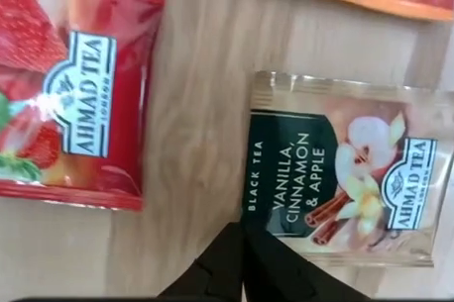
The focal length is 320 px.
the red strawberry sachet at (21, 70) relative to gripper: left 6.3cm, up 5.4cm, back 0.3cm
